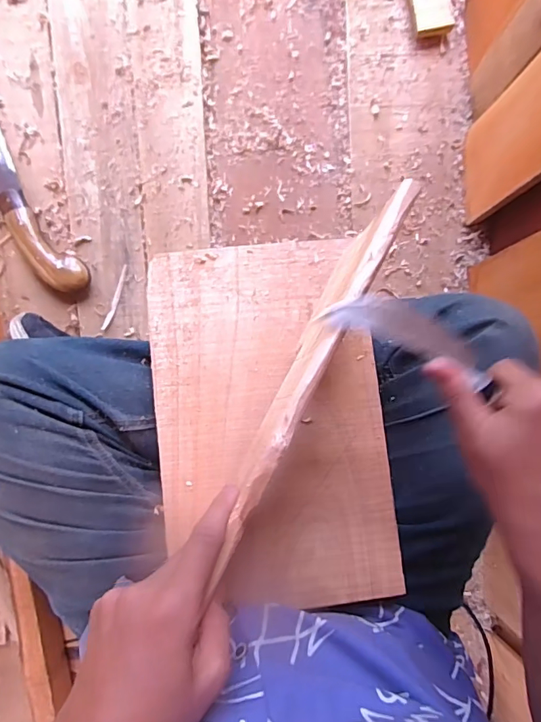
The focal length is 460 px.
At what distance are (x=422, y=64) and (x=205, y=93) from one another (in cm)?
27.6

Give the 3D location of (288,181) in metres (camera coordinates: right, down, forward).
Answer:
(0.023, -0.223, 0.633)

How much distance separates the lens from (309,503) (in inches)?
15.72

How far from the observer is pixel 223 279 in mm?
437

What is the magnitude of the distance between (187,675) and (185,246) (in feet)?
1.659

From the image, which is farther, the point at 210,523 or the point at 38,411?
the point at 38,411

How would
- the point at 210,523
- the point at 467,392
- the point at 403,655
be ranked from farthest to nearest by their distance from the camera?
the point at 403,655 → the point at 467,392 → the point at 210,523

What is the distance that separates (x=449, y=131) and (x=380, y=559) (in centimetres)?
54.3

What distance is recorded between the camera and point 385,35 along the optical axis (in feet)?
2.110

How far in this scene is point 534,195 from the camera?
0.526 meters

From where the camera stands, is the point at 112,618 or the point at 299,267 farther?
the point at 299,267

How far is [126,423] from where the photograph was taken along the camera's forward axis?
0.397 meters

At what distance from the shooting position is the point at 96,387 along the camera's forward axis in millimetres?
396

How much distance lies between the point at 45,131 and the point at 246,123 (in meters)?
0.248

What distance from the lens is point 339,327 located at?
28.3 centimetres

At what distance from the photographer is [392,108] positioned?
0.639m

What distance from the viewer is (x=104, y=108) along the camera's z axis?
2.044ft

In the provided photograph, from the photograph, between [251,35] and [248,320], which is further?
[251,35]

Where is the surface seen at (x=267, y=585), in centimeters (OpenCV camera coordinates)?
(-0.2, 19.4, 37.1)

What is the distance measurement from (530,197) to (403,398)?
0.929ft

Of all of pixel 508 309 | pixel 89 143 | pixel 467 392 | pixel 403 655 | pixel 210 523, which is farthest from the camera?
pixel 89 143

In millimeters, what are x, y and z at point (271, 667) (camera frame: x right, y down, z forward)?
(1, 212, 291)

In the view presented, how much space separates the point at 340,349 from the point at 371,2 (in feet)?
1.590
